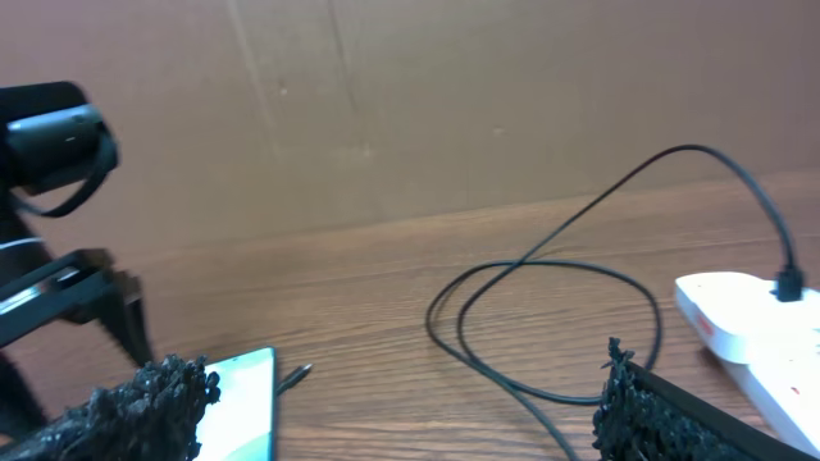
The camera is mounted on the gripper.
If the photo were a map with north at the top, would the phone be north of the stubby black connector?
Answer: No.
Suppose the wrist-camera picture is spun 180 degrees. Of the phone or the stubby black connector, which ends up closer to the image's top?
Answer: The phone.
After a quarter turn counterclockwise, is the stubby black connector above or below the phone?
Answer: Above.
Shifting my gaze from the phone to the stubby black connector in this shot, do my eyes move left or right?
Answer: Right.
